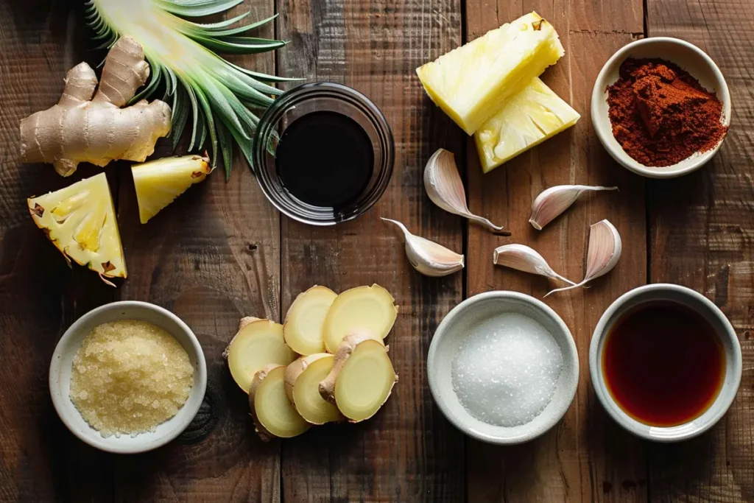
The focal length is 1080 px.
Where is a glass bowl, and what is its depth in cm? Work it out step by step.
Position in the image: (305, 106)
Endpoints: (274, 205), (366, 97)
Size in pixels = √((366 - 274)² + (205 - 97)²) = 142 px
Actual size ≈ 8.2 cm
Depth = focal length · actual size / size in pixels = 1080 · 8.2 / 142 = 62.4 cm
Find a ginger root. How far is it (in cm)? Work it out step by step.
Position in the image: (97, 116)
Endpoints: (23, 161), (149, 75)
Size in pixels = √((149 - 23)² + (161 - 75)²) = 153 px
Actual size ≈ 8.8 cm
Depth = focal length · actual size / size in pixels = 1080 · 8.8 / 153 = 62.1 cm
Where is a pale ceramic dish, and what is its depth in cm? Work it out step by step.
Position in the image: (74, 346)
Endpoints: (53, 402), (200, 349)
Size in pixels = √((200 - 53)² + (402 - 349)²) = 156 px
Actual size ≈ 9.0 cm
Depth = focal length · actual size / size in pixels = 1080 · 9.0 / 156 = 62.3 cm
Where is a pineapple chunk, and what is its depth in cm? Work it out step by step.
Position in the image: (490, 69)
Endpoints: (436, 102), (555, 32)
Size in pixels = √((555 - 436)² + (102 - 32)²) = 138 px
Actual size ≈ 8.0 cm
Depth = focal length · actual size / size in pixels = 1080 · 8.0 / 138 = 62.6 cm
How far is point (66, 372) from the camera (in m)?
0.620
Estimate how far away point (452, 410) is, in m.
0.605
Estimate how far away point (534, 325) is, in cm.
61.8
